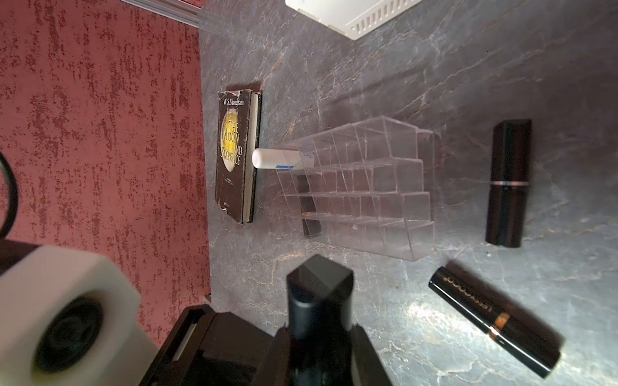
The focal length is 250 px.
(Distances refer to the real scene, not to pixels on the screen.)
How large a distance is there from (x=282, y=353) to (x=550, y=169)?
0.19m

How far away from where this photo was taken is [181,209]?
0.69 m

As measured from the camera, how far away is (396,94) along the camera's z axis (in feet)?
0.77

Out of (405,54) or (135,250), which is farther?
(135,250)

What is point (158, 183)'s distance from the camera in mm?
655

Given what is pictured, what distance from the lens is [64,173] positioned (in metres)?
0.55

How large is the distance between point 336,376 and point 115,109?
73.3 cm

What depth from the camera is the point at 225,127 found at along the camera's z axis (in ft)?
1.66

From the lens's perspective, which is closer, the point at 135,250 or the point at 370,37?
the point at 370,37

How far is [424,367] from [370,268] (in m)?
0.09

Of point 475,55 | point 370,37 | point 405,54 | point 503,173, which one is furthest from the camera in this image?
point 370,37

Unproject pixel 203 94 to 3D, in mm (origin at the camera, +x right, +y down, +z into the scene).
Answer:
(-263, -231, 651)

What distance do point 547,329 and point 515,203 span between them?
0.08m

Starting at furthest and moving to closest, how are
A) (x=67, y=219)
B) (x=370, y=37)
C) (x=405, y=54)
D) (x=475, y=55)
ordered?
(x=67, y=219)
(x=370, y=37)
(x=405, y=54)
(x=475, y=55)

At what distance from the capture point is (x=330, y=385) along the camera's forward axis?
7.6 centimetres

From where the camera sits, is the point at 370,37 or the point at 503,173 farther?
the point at 370,37

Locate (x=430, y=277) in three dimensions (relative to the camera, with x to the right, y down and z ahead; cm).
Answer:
(9.8, 6.3, 19.9)

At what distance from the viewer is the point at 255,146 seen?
0.44 meters

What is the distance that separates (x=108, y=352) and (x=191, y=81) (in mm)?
750

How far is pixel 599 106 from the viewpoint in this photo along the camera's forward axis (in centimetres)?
13.8

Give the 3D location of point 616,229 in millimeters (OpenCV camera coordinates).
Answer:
(170, 19, 134)

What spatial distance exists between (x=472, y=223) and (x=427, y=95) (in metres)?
0.10

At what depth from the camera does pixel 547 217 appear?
0.16 metres
